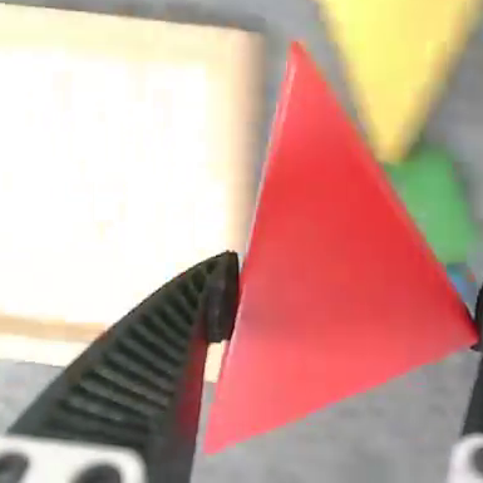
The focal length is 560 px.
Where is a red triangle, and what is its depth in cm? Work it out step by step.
Location: (351, 304)
Endpoints: (249, 247), (455, 292)
Size in the image = √((455 − 249)² + (292 − 247)²) = 211 px
Physical size ≈ 4.1 cm
Depth = focal length × physical size / size in the image = 560 × 4.1 / 211 = 10.9 cm
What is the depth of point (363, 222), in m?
0.105
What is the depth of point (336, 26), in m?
0.171
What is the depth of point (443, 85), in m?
0.184
